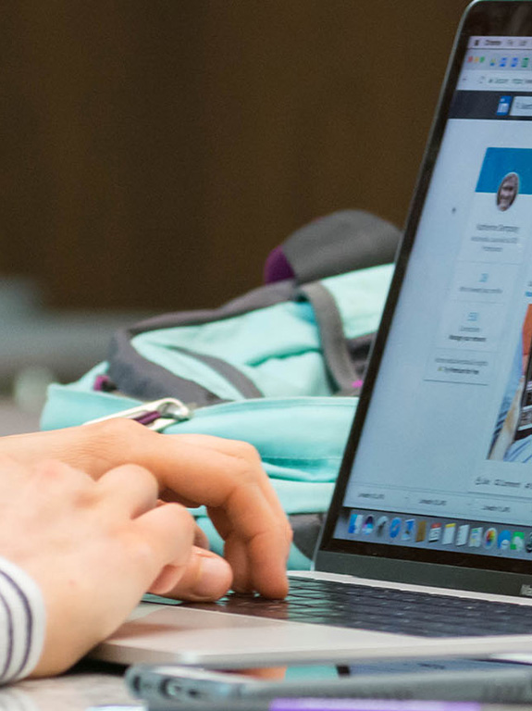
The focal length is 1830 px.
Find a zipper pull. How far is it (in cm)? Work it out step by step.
Location: (154, 414)
Opposite edges: (85, 422), (191, 410)
Apparent size = √((191 − 85)² + (422 − 410)²) = 107 px
Real size ≈ 7.5 cm
Depth = focal length × real size ÷ apparent size = 1830 × 7.5 ÷ 107 = 128.3 cm
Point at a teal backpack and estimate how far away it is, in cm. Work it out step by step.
Location: (258, 367)
Opposite edges: (44, 428), (391, 272)
Apparent size = √((391 − 44)² + (428 − 272)²) = 380 px
Real size ≈ 29.7 cm
Depth = focal length × real size ÷ apparent size = 1830 × 29.7 ÷ 380 = 143.0 cm
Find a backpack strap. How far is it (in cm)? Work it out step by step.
Location: (333, 247)
Opposite edges: (265, 267), (398, 230)
Apparent size = √((398 − 265)² + (267 − 230)²) = 138 px
Real size ≈ 11.7 cm
Depth = focal length × real size ÷ apparent size = 1830 × 11.7 ÷ 138 = 155.2 cm
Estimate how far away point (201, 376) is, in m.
1.41
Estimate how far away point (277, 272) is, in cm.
158.2
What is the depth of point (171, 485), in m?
1.04
